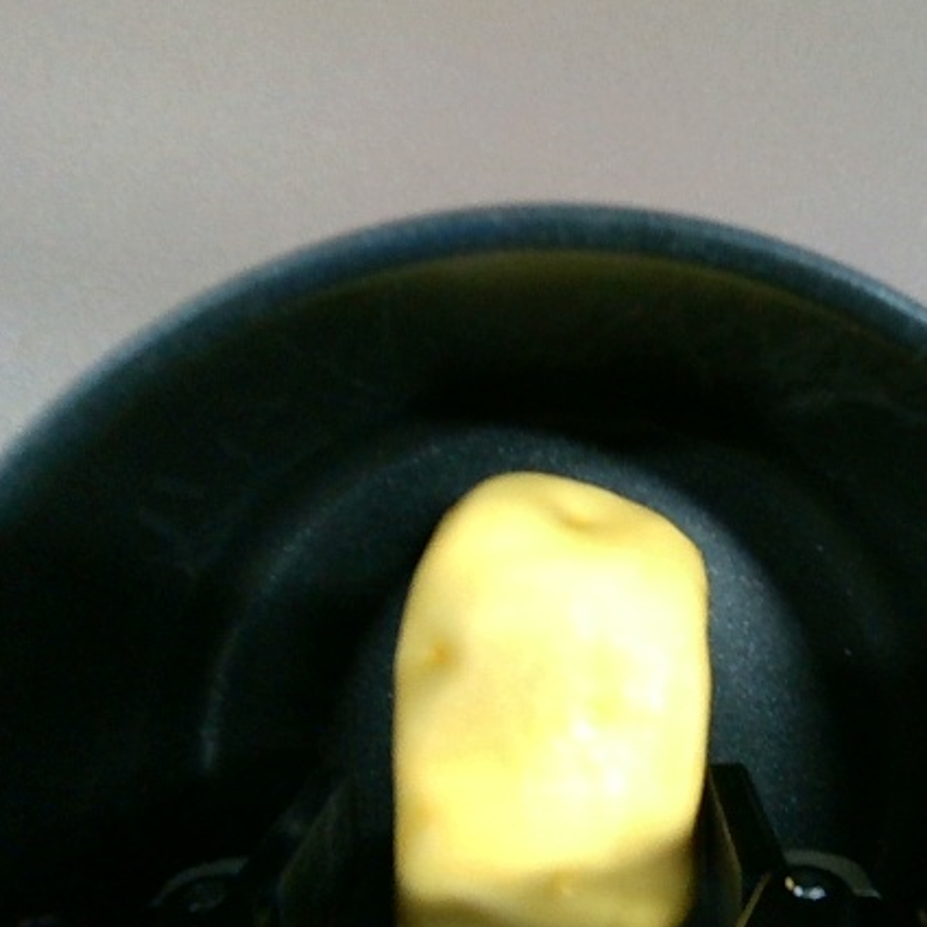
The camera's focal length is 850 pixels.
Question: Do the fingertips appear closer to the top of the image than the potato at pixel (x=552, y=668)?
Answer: No.

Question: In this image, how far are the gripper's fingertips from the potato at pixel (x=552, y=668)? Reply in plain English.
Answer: Distance from the claw tips to the potato at pixel (x=552, y=668) is estimated at 46 millimeters.

